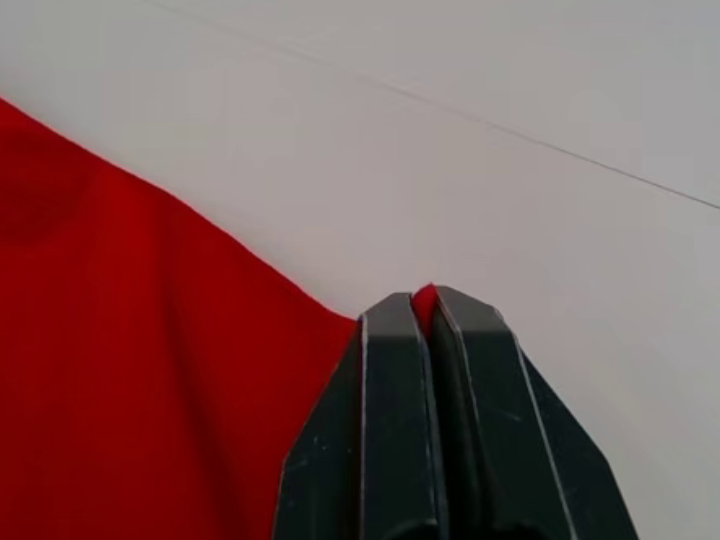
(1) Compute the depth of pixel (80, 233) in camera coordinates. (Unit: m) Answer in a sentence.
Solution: Its depth is about 0.17 metres.
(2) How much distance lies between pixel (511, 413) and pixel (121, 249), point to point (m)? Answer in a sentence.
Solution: I get 0.13 metres.
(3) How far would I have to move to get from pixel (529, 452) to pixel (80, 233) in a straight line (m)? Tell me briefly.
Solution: Straight line: 0.14 metres.
